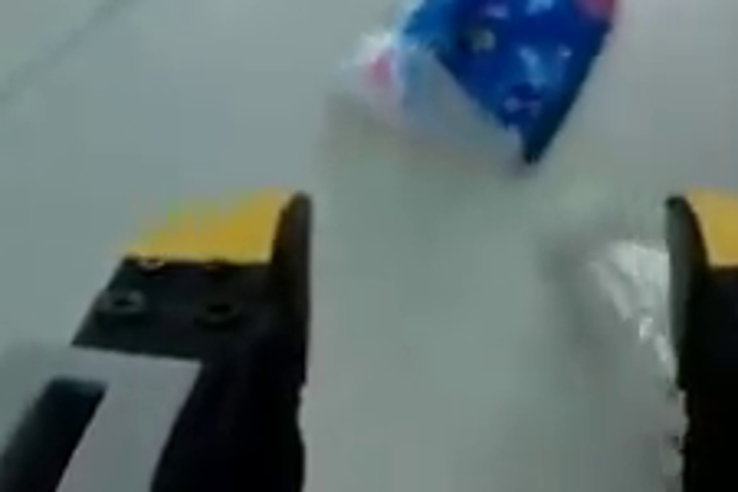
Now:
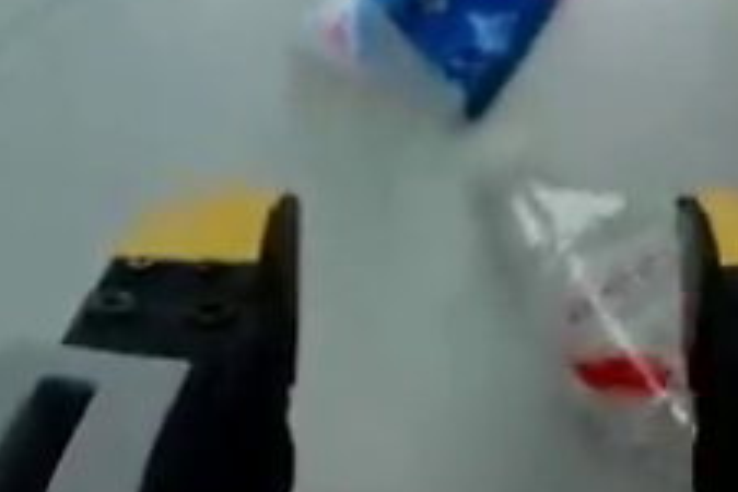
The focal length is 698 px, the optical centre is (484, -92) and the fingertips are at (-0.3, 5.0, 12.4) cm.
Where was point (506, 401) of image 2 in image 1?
[593, 473]
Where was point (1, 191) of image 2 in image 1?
[23, 254]
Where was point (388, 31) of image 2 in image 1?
[436, 72]
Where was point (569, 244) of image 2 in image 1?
[656, 315]
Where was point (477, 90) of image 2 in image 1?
[533, 132]
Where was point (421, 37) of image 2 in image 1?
[471, 78]
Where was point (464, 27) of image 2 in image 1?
[514, 64]
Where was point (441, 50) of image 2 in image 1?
[492, 91]
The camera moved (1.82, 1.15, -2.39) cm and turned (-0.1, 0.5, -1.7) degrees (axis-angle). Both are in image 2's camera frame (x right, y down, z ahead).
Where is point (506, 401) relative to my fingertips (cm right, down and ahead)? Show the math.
Match in image 1: (593, 473)
Lens distortion: too large to triangulate
Estimated depth ≈ 18.0 cm
Right of the camera ≈ 0.7 cm
Down from the camera ≈ 15.6 cm
Offset = (right, down, depth) - fingertips = (0.7, 15.6, 18.0) - (-0.3, 5.0, 12.4) = (1.0, 10.6, 5.6) cm
Between the fingers? no
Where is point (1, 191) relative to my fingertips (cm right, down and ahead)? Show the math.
Match in image 1: (23, 254)
Lens distortion: too large to triangulate
Estimated depth ≈ 24.1 cm
Right of the camera ≈ -21.9 cm
Down from the camera ≈ 12.9 cm
Offset = (right, down, depth) - fingertips = (-21.9, 12.9, 24.1) - (-0.3, 5.0, 12.4) = (-21.6, 7.9, 11.7) cm
Between the fingers? no
